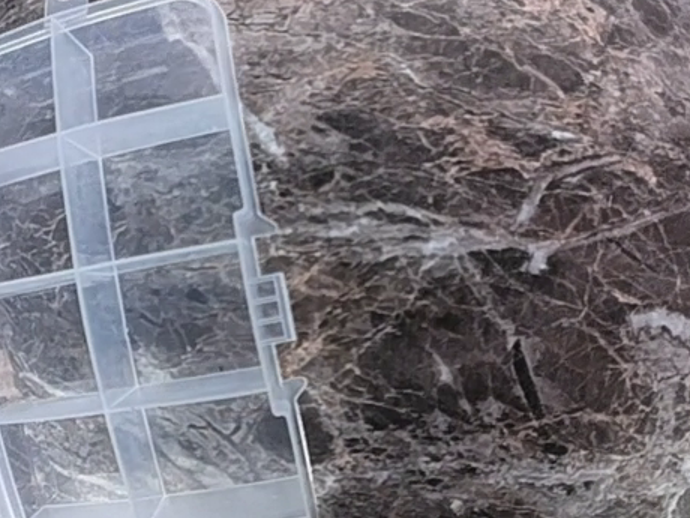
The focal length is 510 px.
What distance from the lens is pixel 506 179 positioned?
98 millimetres

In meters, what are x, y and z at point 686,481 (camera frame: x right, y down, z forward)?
(0.077, 0.048, 0.090)

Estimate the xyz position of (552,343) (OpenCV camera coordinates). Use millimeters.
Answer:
(41, 16, 96)

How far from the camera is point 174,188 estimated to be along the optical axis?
0.355ft

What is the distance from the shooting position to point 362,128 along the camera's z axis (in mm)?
102

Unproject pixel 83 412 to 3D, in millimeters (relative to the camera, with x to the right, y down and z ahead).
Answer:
(-63, 37, 110)

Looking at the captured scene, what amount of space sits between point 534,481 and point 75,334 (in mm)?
110

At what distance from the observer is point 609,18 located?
0.094 meters

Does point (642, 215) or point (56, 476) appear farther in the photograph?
point (56, 476)

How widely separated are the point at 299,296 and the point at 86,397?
0.198 feet

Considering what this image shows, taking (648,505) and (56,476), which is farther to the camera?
(56,476)

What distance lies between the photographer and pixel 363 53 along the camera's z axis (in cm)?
10.2

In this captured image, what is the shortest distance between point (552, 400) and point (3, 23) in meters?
0.176

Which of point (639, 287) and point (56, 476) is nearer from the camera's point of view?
point (639, 287)

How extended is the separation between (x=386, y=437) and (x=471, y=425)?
0.69 inches

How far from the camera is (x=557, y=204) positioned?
0.315 ft

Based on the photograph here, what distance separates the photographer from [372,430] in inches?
3.98

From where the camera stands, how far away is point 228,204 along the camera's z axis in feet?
0.349

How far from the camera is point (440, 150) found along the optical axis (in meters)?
0.100

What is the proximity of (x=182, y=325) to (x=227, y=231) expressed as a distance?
0.074 ft
